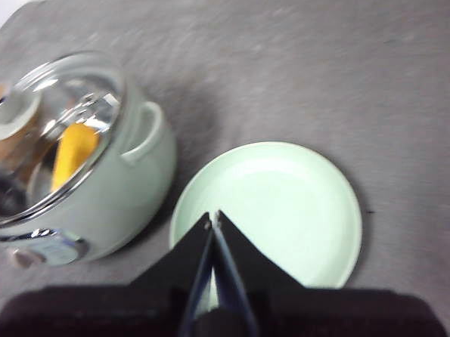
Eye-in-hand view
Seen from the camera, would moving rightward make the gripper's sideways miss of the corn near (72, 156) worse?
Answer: yes
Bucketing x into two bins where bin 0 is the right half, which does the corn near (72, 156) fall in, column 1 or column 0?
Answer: column 1
